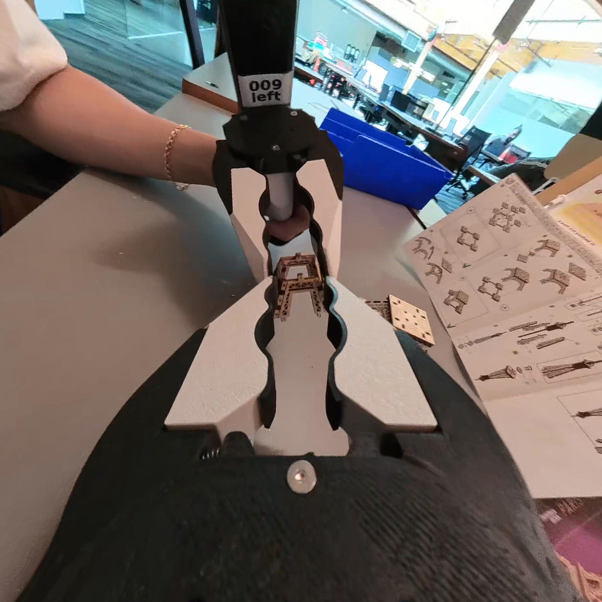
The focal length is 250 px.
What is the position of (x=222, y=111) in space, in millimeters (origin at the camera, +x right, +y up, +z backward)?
(-191, 460, -614)

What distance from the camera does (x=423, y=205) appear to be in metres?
0.66

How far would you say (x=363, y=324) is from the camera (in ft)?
0.32

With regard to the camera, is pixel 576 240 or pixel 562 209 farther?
pixel 562 209

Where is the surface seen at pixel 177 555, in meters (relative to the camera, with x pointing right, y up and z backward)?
(-0.020, -0.041, -0.040)

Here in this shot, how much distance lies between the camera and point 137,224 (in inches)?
10.06

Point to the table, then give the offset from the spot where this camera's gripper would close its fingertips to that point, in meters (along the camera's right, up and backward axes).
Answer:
[417,285], offset (0.179, 0.009, -0.236)

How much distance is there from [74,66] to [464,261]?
146.30 inches

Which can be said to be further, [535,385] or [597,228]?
[597,228]

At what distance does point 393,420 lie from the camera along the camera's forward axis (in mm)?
64

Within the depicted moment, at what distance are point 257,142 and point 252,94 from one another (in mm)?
37

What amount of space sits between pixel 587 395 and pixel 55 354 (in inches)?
16.25

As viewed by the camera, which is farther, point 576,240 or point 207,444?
point 576,240

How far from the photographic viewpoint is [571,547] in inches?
6.90

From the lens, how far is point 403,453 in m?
0.06

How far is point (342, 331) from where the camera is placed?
0.10 metres

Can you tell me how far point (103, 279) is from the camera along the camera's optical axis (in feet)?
0.66

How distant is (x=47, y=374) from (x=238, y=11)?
0.763 ft
